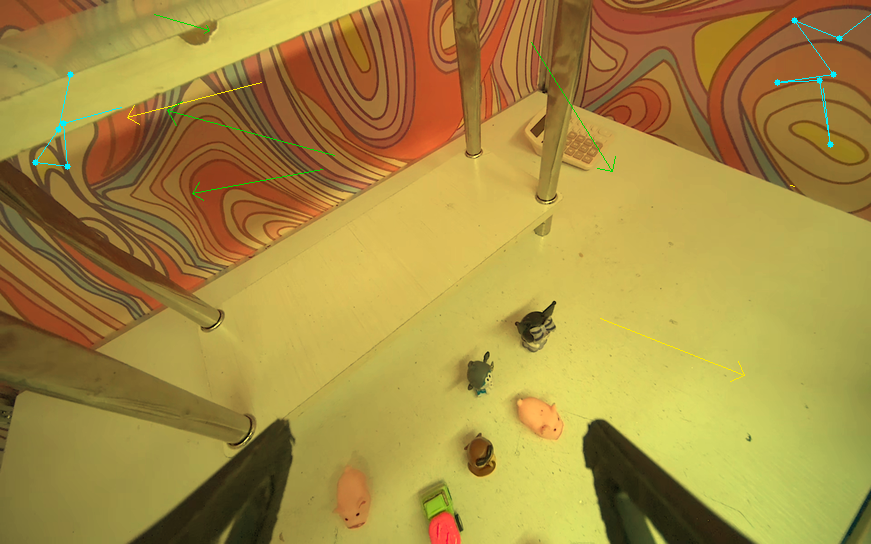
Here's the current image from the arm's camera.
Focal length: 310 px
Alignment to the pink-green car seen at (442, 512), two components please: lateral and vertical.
0.5 centimetres right, then 22.6 centimetres down
